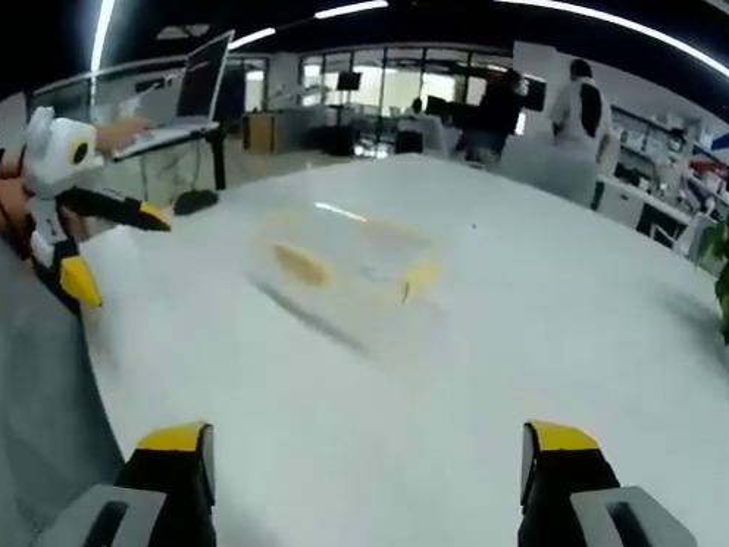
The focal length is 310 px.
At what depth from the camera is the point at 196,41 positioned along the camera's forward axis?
377.6cm

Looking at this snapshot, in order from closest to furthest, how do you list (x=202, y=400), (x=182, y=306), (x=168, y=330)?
1. (x=202, y=400)
2. (x=168, y=330)
3. (x=182, y=306)

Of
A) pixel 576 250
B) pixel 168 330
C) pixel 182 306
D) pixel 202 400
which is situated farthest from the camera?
pixel 576 250

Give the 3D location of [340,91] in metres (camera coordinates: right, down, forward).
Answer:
(-0.382, -2.871, 4.309)

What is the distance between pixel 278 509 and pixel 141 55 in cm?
638.3

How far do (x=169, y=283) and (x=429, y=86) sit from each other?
202.74 inches

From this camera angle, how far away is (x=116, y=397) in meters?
0.189

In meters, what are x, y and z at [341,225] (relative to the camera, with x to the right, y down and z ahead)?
(-0.037, -0.079, 0.508)

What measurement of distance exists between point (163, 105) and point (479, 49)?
5267 millimetres

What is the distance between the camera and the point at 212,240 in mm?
436

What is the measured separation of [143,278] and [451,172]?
3.070ft

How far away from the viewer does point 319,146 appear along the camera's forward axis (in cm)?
469.3

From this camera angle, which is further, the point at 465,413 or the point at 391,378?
the point at 391,378

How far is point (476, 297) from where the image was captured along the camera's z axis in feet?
1.174

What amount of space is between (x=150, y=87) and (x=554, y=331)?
20.237 feet

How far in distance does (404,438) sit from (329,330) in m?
0.129

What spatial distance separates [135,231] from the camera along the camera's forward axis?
45.7 cm

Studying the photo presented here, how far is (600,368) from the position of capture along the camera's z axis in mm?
257

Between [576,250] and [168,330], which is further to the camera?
[576,250]

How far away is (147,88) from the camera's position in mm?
3699

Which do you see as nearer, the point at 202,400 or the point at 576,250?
the point at 202,400

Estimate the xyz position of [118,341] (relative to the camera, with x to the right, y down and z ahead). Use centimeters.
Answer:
(-25.4, 7.0, 24.1)

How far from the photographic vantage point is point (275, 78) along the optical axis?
469.0 cm
